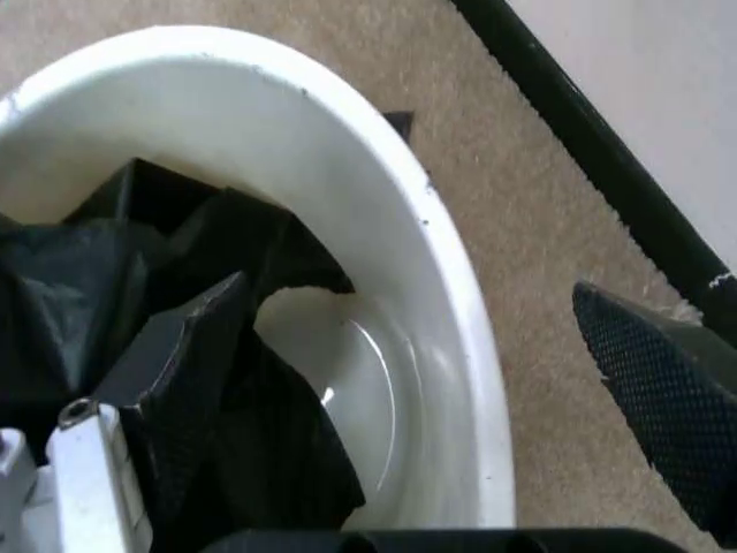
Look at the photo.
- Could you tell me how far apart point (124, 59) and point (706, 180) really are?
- Going straight from point (124, 59) to point (706, 180) covers 409 mm.
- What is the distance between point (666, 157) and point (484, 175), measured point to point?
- A string stretched from point (666, 157) to point (484, 175) would measure 161 mm.
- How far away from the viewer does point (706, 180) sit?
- The camera is separated from point (706, 180) by 303 mm.
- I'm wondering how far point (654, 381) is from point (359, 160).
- Point (654, 381) lies at a distance from point (359, 160) of about 113 mm.
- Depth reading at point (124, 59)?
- From the lens, point (124, 59) is about 154 mm away.
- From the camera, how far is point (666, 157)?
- The z-distance from the camera to point (666, 157) is 323 mm.
